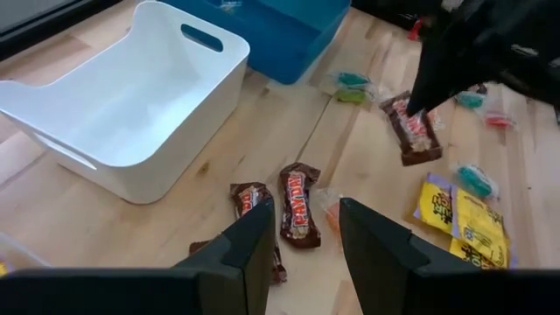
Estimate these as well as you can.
1. Turning the camera which way, left or right, would succeed in moving the white bin at 127,117 toward the centre of the frame?
left
2. With col = 1 - int(2 * x / width), which index would the yellow packet at 479,220 get, column 0 or column 1?
column 0
